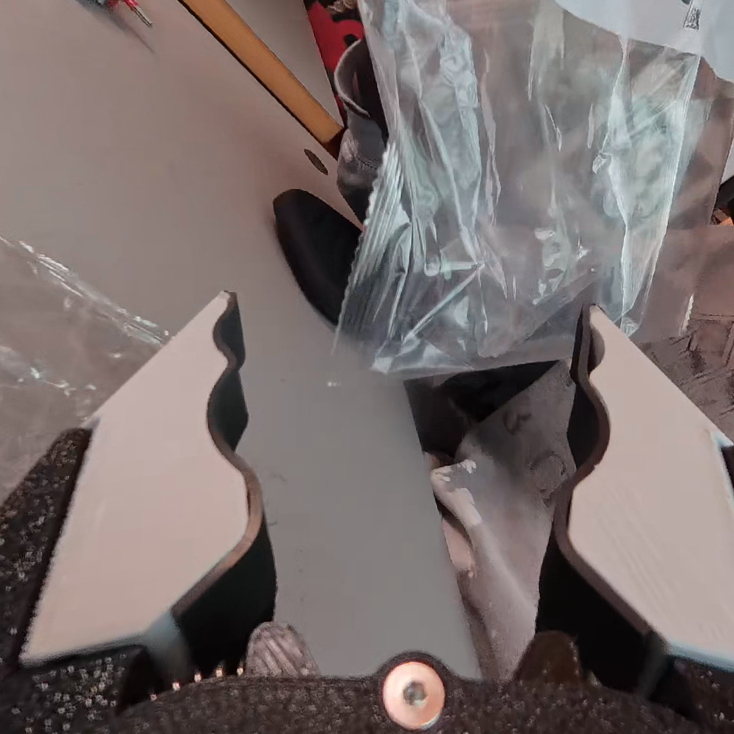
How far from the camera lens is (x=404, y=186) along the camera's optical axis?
14.1cm

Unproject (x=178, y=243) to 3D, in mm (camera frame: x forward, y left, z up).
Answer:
(284, 96, 66)

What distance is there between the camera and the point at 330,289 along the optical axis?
1.167ft

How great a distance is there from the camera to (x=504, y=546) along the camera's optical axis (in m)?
0.304

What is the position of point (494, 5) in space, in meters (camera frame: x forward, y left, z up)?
(0.136, -0.034, 0.097)

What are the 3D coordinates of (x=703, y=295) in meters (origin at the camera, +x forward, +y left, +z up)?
(0.337, -0.228, 0.049)

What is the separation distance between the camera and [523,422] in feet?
1.205

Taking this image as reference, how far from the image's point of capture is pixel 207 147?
383 millimetres

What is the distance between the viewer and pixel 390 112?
5.38 inches

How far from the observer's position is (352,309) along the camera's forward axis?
6.09 inches

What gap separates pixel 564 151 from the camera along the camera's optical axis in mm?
152

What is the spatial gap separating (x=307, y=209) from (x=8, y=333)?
26.6 centimetres

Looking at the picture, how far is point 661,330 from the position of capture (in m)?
0.191

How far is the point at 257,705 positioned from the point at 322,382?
26.4cm
